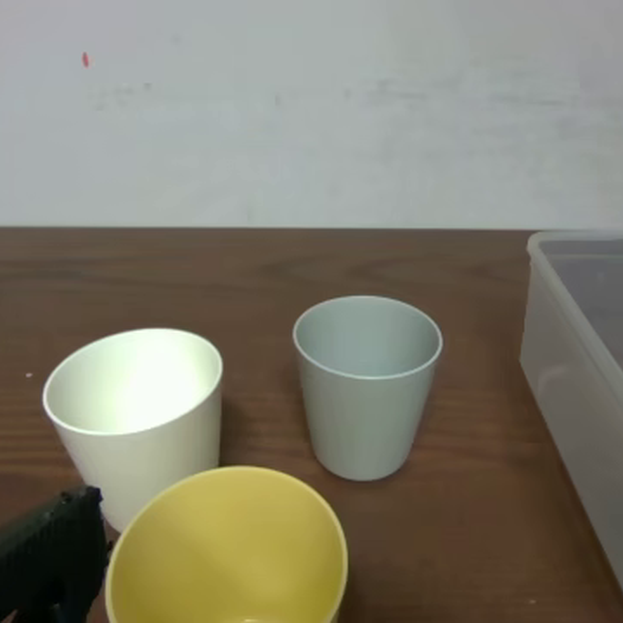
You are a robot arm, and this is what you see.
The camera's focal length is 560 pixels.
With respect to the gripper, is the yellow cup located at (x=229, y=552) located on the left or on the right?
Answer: To line up with the yellow cup located at (x=229, y=552), the gripper must shift left.
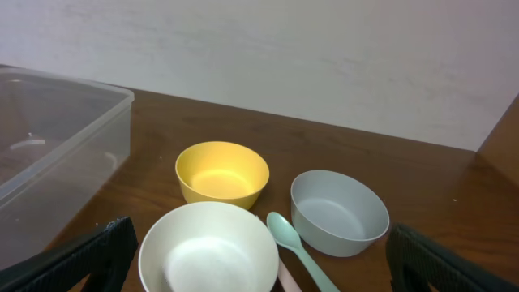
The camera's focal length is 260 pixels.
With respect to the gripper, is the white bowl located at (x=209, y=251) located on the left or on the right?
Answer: To line up with the white bowl located at (x=209, y=251), the gripper must shift left.
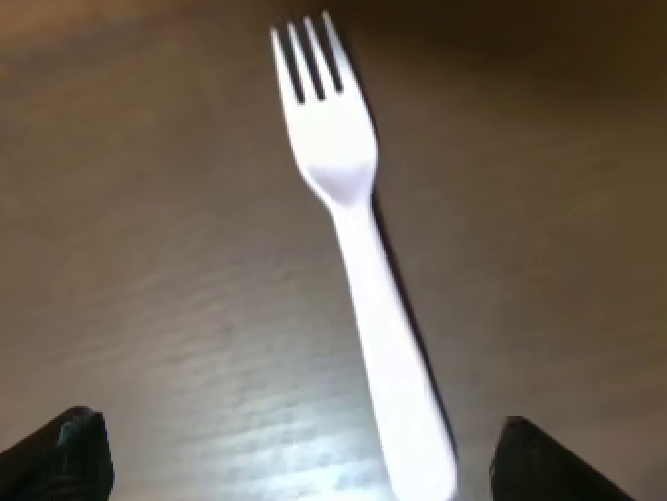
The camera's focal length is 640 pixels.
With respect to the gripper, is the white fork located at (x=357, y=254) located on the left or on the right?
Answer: To line up with the white fork located at (x=357, y=254), the gripper must shift right.
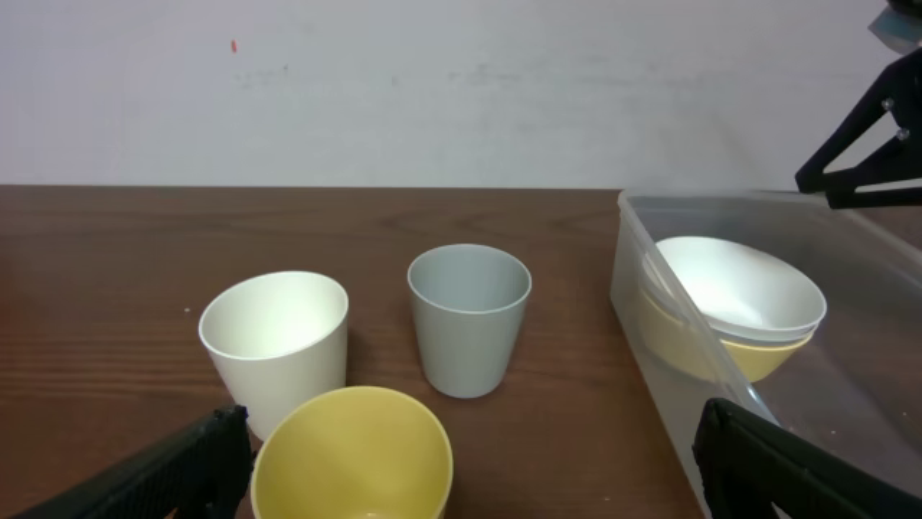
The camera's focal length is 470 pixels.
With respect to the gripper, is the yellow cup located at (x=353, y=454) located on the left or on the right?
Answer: To line up with the yellow cup located at (x=353, y=454), the gripper must shift left.
